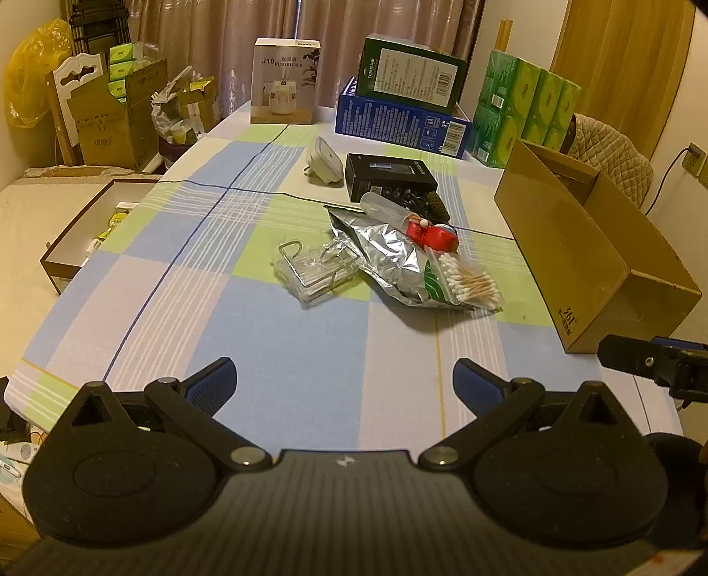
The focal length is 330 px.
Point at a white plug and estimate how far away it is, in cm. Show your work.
Position in the image: (325, 161)
Endpoints: (308, 149), (336, 182)
Apparent size = √((336 - 308)² + (182 - 149)²) = 43 px
True size ≈ 6.4 cm
Depth = focal length · true size / apparent size = 330 · 6.4 / 43 = 49.1 cm
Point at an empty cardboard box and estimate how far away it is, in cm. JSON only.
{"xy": [588, 247], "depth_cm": 29.0}
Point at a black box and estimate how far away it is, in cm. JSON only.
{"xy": [390, 175], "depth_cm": 45.0}
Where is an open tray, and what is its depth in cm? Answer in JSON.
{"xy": [89, 226], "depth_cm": 64.4}
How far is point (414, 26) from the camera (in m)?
1.17
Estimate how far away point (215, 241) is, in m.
0.37
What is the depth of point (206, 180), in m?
0.46
